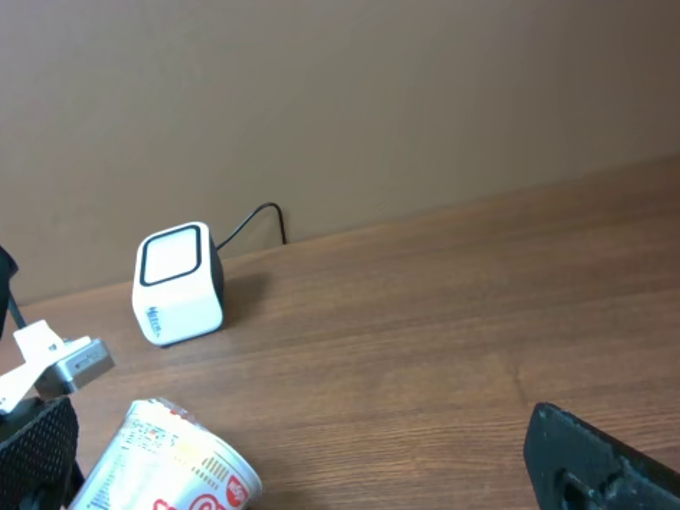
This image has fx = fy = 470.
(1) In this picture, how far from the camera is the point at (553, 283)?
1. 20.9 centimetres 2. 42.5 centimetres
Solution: 2
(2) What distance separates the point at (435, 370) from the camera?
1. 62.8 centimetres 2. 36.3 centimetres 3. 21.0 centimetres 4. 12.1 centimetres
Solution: 2
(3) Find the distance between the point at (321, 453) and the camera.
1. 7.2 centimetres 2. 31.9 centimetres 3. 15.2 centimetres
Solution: 2
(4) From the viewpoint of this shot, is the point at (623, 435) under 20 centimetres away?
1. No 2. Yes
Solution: 1
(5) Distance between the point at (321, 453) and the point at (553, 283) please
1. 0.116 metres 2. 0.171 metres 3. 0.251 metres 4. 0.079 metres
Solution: 3
